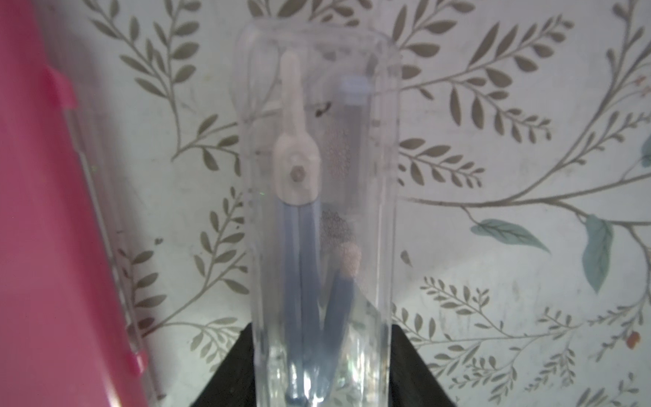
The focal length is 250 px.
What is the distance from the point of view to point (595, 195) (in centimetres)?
10.9

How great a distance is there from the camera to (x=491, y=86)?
0.090 meters

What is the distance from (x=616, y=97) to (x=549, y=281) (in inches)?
2.98

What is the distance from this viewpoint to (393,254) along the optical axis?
101mm

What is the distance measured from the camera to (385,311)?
0.107 metres

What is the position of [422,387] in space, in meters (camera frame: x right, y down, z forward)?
(0.025, 0.045, 0.066)

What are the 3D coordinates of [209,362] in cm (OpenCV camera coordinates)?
(-4.8, 6.1, 10.3)

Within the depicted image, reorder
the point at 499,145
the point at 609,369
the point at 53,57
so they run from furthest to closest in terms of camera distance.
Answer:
1. the point at 609,369
2. the point at 499,145
3. the point at 53,57

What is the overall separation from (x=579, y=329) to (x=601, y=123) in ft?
0.315

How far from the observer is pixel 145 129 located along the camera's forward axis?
0.078 m

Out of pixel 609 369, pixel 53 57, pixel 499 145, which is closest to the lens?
pixel 53 57

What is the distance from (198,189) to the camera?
0.085 metres

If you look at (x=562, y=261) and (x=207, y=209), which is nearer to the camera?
(x=207, y=209)

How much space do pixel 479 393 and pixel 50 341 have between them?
0.181 metres

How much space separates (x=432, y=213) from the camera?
0.100 m

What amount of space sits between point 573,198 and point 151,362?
0.187 m

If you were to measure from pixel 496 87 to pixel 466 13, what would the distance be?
0.086ft

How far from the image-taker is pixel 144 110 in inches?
3.03

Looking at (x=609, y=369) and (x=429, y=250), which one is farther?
(x=609, y=369)

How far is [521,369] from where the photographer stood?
0.130 metres

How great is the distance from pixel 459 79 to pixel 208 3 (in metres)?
0.085

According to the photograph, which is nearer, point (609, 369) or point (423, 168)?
point (423, 168)

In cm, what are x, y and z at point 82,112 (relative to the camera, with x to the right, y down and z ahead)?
(-7.5, -2.6, 7.5)
